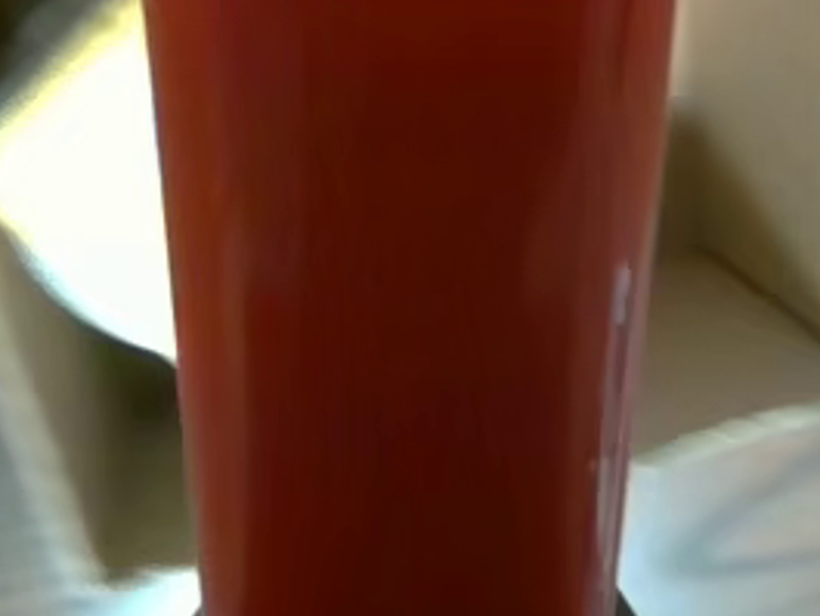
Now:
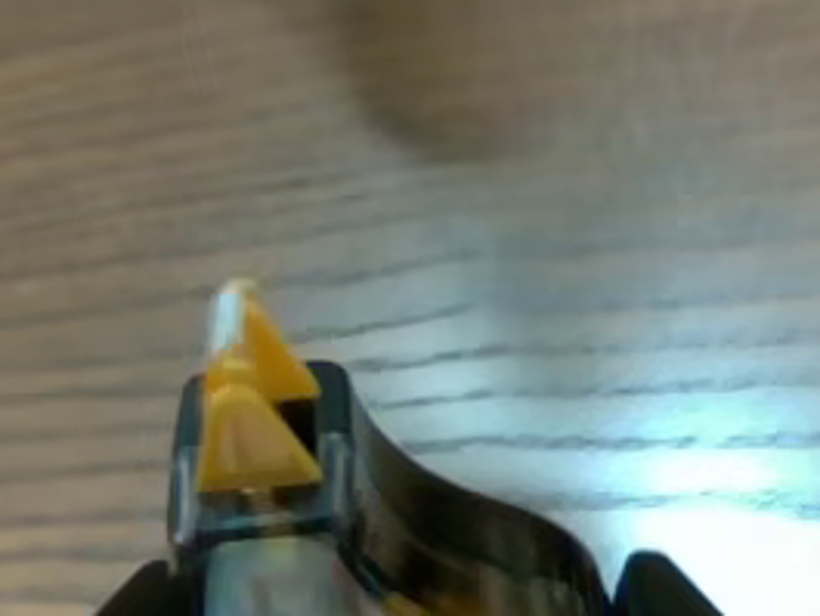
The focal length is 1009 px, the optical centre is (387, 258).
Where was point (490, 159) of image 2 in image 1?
out of view
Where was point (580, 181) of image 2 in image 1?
out of view
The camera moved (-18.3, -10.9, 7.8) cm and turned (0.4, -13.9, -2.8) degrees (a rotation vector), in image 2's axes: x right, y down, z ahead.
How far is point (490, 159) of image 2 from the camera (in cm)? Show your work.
Same point in image 1: out of view, so can't triangulate
Estimated depth ~ 20.2 cm
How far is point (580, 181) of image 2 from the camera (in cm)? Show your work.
Same point in image 1: out of view, so can't triangulate
Estimated depth ~ 20.1 cm
